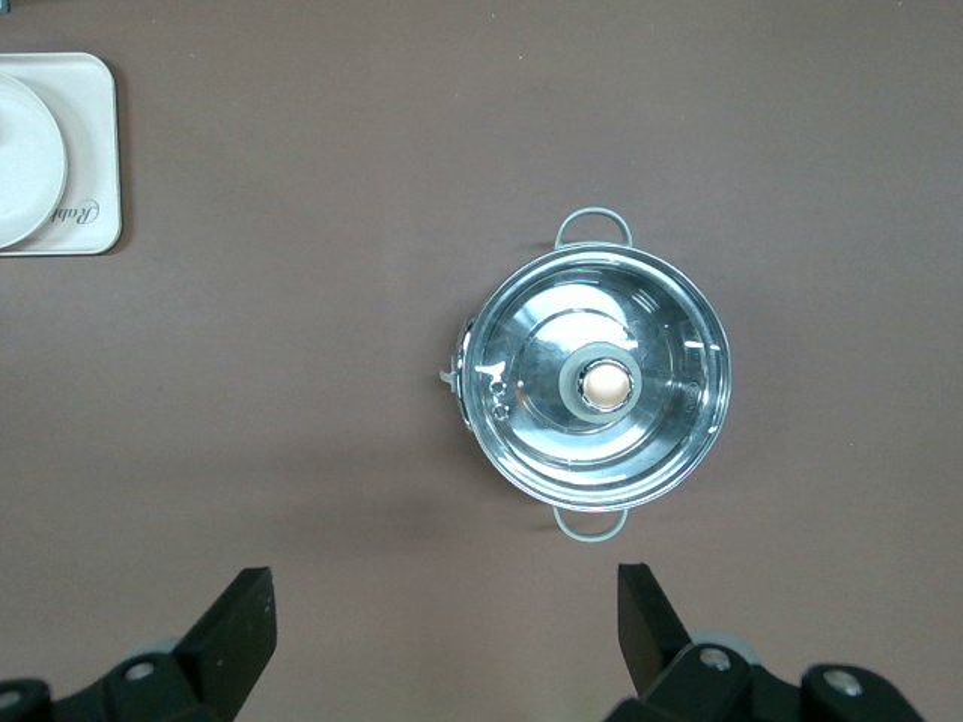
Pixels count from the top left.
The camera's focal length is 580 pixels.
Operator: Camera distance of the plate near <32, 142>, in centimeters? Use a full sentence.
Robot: Relative to the camera, the plate near <32, 142> sits at a depth of 64.8 cm.
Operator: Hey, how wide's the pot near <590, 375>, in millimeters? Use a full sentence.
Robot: The span of the pot near <590, 375> from edge to edge is 243 mm.
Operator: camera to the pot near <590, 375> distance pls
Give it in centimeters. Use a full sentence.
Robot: From the lens, the pot near <590, 375> is about 47.5 cm away.
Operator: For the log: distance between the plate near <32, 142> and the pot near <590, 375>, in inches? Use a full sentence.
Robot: distance from the plate near <32, 142> to the pot near <590, 375> is roughly 26.4 in
